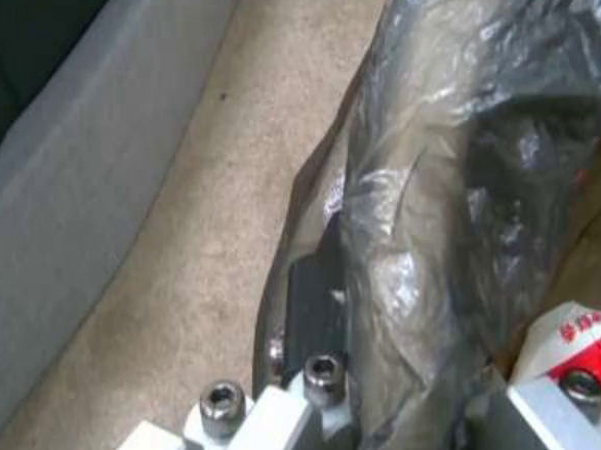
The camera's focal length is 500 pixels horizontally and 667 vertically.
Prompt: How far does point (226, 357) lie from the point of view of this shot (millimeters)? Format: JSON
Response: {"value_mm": 528}

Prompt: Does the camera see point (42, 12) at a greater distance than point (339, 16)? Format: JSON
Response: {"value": false}

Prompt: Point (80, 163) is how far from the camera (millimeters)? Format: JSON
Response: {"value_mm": 509}

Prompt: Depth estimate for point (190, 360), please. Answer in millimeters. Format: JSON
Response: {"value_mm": 531}

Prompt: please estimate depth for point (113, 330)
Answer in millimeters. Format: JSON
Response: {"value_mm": 558}

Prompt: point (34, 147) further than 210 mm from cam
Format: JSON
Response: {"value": true}

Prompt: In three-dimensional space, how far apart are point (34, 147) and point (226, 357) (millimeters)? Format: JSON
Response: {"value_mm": 240}

